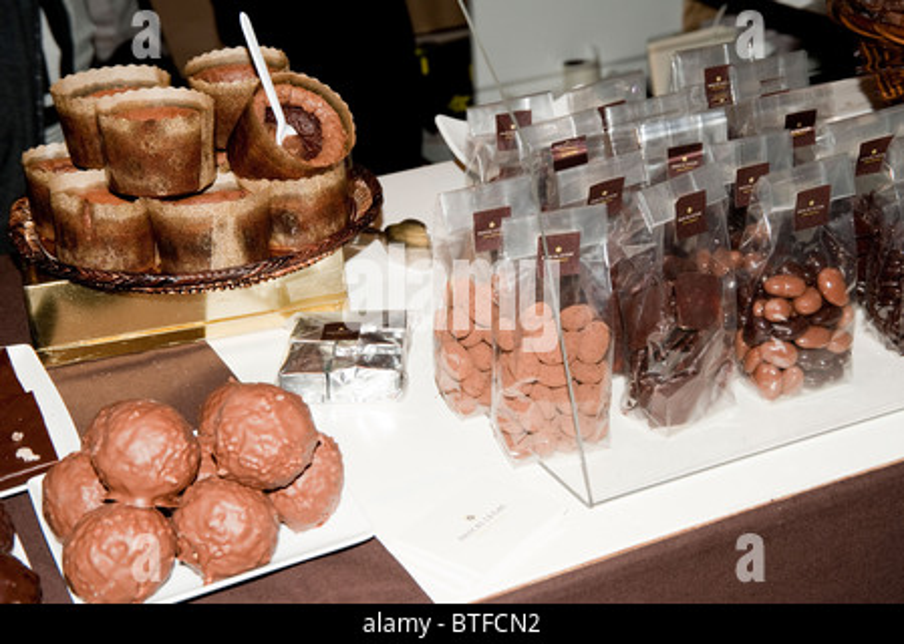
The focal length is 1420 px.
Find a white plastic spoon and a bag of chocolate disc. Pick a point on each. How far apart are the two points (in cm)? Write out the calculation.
White plastic spoon: pixel (266, 79), depth: about 109.4 cm
Bag of chocolate disc: pixel (679, 302), depth: about 102.6 cm
Offset in the image plane: about 35.1 cm
Depth offset = 109.4 - 102.6 = 6.8 cm
Distance = sqrt(offset in the image plane^2 + depth offset^2) = sqrt(35.1^2 + 6.8^2) = 35.8 cm
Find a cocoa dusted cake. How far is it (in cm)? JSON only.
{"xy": [309, 127], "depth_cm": 113.6}
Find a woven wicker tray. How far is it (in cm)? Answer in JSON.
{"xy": [200, 278], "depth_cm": 105.7}
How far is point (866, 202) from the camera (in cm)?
110.3
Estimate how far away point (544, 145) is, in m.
1.13
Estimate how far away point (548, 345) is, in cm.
99.3
